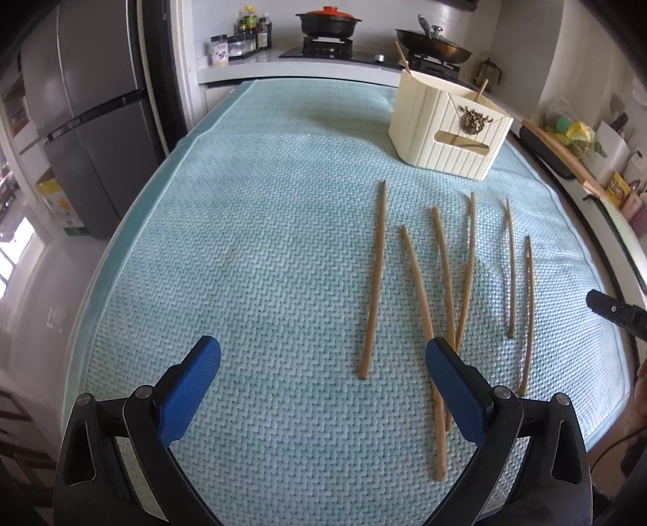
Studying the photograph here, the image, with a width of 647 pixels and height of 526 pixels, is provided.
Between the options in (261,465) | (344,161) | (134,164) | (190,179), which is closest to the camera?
(261,465)

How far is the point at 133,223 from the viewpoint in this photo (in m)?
0.234

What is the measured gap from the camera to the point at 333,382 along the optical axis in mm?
160

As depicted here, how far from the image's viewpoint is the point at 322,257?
0.732 feet

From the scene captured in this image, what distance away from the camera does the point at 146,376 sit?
14.5 centimetres

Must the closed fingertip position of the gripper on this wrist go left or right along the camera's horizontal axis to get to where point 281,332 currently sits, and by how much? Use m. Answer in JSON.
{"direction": "left", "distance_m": 0.030}

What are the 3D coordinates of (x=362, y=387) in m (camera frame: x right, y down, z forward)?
(0.029, 0.083, 0.158)

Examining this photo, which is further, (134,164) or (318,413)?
(134,164)

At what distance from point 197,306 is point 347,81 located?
72.5cm

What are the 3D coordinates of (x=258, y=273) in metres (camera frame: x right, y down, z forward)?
(-0.054, 0.005, 0.208)

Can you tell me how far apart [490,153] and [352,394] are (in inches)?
14.63

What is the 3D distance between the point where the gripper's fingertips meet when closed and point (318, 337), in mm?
52

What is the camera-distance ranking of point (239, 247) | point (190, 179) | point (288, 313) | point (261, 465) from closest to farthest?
point (261, 465), point (288, 313), point (239, 247), point (190, 179)

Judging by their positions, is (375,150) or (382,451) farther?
(375,150)

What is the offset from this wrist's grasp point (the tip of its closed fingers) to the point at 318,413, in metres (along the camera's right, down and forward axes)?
(-0.002, 0.062, 0.017)

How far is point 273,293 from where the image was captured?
0.199 meters

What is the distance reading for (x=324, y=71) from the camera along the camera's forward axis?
1.832 feet

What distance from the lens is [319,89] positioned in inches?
20.38

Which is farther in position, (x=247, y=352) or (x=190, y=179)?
(x=190, y=179)

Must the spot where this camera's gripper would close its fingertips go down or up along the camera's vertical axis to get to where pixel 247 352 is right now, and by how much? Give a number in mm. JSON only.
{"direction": "down", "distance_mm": 26}

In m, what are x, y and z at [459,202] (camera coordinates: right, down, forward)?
(0.178, -0.085, 0.280)

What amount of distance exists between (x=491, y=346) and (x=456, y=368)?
0.467 feet

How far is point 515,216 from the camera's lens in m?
0.285

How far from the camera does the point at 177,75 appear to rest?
0.478 meters

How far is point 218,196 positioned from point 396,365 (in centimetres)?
25.0

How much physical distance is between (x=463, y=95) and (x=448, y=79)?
62.1cm

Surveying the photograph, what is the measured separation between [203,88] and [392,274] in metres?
0.821
